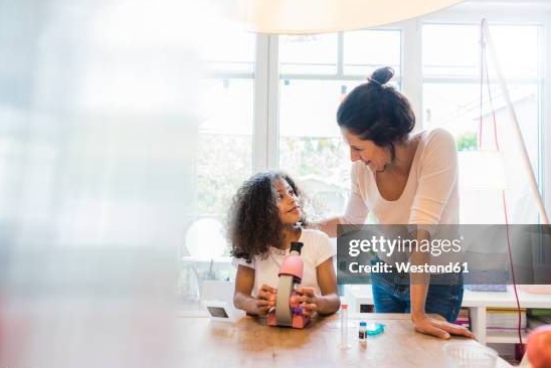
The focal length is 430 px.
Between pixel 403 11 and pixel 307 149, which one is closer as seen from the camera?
pixel 403 11

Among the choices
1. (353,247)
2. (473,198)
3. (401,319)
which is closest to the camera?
(401,319)

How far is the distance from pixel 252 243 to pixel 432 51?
2180 mm

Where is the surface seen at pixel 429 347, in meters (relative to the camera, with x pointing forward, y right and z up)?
(0.94, 0.34, -0.36)

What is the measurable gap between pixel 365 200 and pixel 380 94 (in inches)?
16.1

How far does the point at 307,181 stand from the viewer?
2.97 meters

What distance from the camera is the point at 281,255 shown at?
1.65 meters

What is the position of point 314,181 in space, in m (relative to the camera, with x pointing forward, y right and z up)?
(2.98, 0.27, 0.02)

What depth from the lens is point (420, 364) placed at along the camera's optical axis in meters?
0.83

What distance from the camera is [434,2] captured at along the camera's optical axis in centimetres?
64

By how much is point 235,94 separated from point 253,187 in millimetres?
1381

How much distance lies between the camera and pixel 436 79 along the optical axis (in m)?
3.02

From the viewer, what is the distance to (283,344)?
967 millimetres

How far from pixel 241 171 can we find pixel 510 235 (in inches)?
75.4

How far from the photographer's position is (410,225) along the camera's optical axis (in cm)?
125

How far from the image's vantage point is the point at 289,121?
118 inches

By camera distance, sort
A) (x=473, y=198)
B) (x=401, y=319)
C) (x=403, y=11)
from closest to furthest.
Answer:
(x=403, y=11)
(x=401, y=319)
(x=473, y=198)

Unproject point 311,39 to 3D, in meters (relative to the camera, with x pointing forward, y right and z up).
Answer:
(3.00, 0.25, 1.00)

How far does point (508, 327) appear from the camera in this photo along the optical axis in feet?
7.85

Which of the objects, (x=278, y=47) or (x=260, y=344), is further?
(x=278, y=47)

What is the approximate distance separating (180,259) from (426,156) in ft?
3.87

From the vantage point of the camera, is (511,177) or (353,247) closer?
(353,247)

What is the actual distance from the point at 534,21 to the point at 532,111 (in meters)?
0.62
